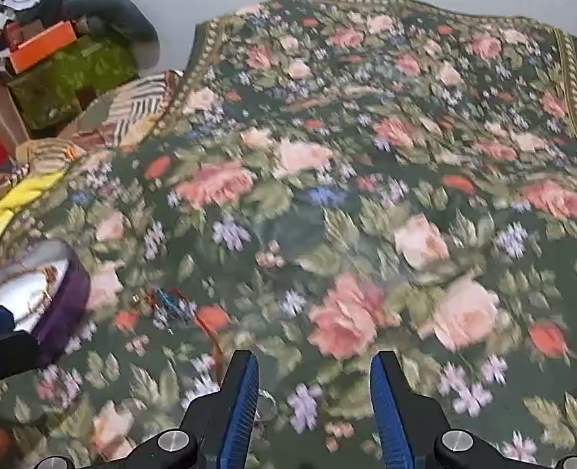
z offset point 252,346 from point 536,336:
3.2 inches
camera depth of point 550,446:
4.5 inches
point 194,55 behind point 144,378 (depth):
19.1 inches
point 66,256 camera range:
11.2 inches
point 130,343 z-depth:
9.7 inches
